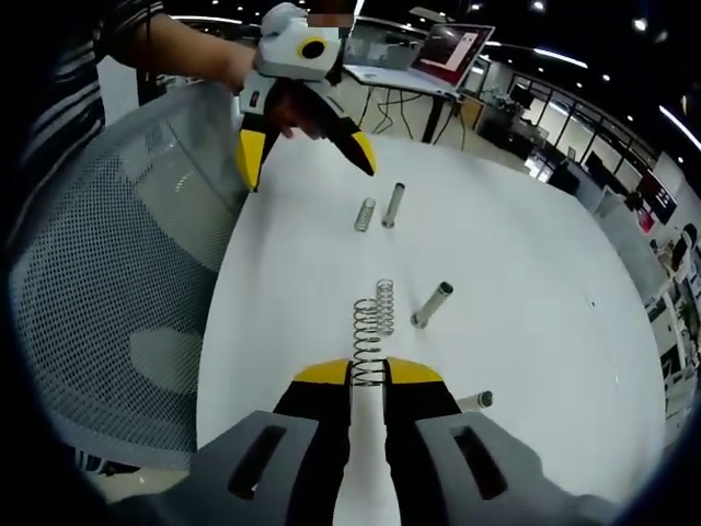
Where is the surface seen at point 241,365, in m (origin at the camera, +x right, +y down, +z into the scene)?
(-0.092, 0.082, 0.152)

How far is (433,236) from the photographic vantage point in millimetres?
290

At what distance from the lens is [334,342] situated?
0.18 metres

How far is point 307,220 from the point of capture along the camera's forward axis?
268 millimetres

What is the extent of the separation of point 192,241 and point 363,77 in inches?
19.21

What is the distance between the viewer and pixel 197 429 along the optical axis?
0.351 ft

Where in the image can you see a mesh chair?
(119, 295)

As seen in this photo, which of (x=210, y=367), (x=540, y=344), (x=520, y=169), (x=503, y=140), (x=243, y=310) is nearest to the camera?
(x=210, y=367)

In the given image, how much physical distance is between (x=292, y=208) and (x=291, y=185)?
55mm

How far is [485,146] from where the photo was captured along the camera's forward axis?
11.207ft

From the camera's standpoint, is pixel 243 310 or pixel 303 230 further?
pixel 303 230

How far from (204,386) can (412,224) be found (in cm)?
29.2

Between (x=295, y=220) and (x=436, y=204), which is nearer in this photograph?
(x=295, y=220)

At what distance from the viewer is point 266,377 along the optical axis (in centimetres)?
15.0

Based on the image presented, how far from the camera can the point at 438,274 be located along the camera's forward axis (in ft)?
0.81

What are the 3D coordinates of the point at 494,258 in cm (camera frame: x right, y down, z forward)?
(18.8, -0.4, 28.5)

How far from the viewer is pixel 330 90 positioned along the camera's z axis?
0.660 feet

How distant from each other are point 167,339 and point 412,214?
330mm
